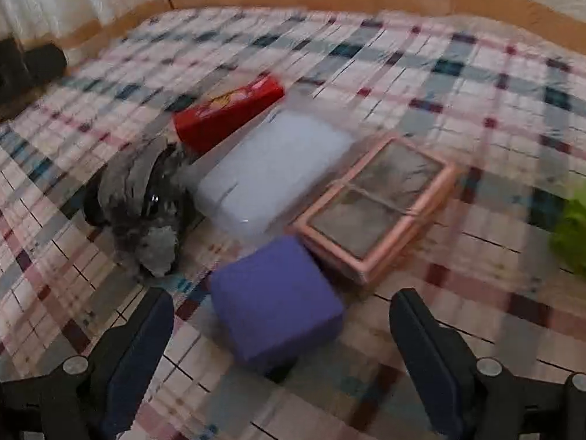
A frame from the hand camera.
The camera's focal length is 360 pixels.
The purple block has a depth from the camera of 115 mm.
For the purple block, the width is 37 mm.
